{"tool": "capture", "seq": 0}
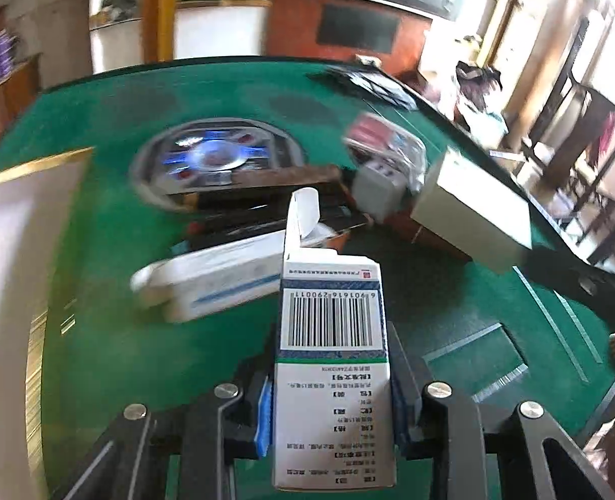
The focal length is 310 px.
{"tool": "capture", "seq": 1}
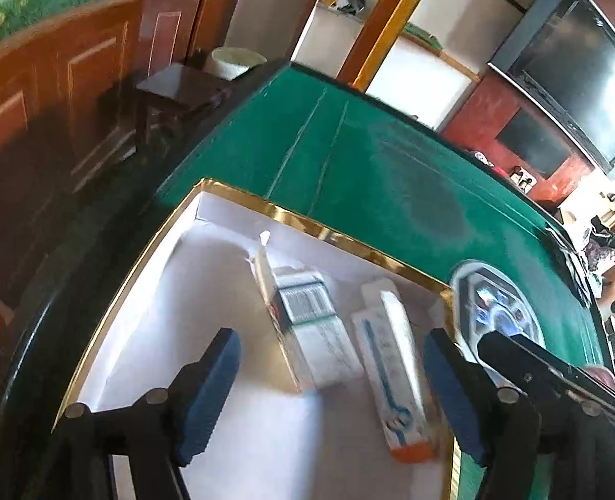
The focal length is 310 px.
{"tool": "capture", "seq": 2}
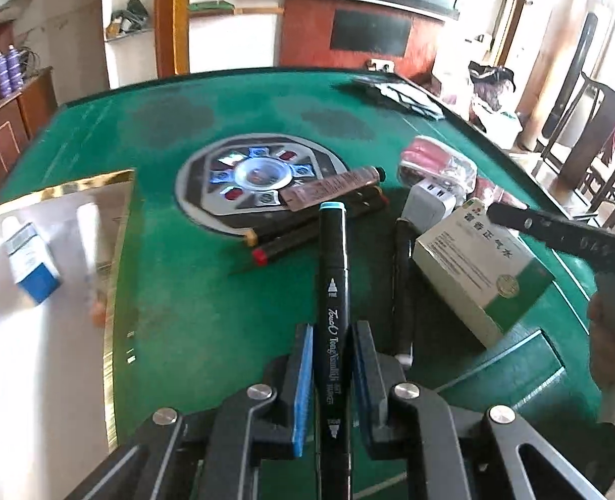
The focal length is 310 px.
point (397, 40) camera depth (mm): 1528
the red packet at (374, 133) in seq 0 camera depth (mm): 250
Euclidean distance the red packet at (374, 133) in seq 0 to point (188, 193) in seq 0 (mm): 177
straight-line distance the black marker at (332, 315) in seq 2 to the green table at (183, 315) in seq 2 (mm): 140
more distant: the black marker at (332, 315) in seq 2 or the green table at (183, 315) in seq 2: green table
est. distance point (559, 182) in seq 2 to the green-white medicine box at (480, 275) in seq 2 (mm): 1293
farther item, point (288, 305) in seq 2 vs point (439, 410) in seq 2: point (288, 305) in seq 2
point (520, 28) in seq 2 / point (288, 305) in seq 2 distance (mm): 2676
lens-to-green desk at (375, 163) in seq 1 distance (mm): 403
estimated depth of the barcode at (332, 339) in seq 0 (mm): 96
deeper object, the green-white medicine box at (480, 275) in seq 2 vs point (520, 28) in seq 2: point (520, 28) in seq 2
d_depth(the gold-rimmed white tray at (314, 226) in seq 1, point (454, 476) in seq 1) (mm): 93
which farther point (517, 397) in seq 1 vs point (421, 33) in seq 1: point (421, 33) in seq 1
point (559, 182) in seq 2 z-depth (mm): 1002
